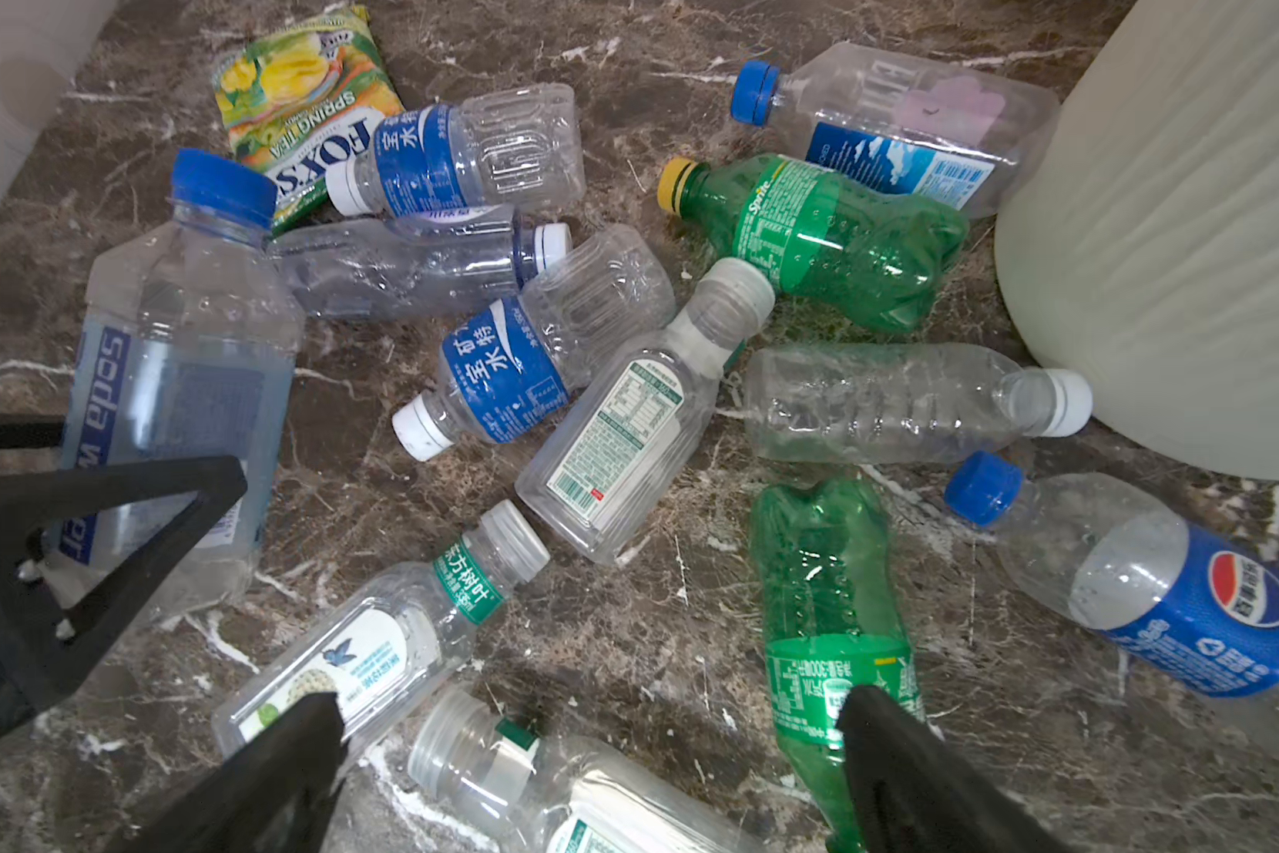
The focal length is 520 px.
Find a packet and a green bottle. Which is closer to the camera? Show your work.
Packet: pixel (302, 89), depth ≈ 37.4 cm
Green bottle: pixel (862, 250), depth ≈ 24.9 cm
Compare the depths: 24.9 < 37.4
Closer: green bottle
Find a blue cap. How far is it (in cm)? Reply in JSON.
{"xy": [215, 183], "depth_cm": 18.5}
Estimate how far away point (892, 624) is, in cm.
21.4
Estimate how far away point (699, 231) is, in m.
0.331
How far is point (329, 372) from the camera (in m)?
0.343
